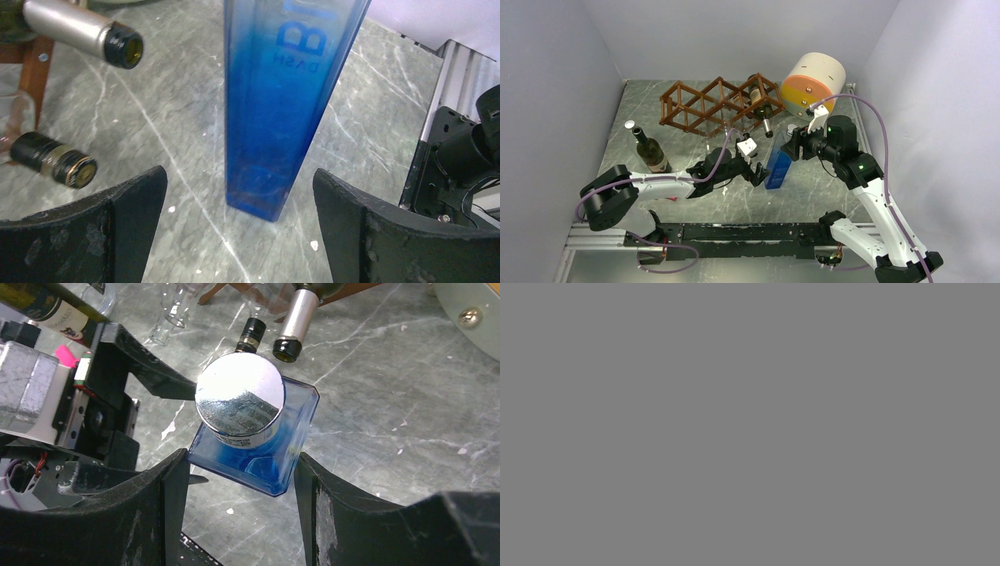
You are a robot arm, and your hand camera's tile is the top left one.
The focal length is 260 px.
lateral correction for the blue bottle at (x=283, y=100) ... right
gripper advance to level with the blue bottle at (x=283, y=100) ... 3cm
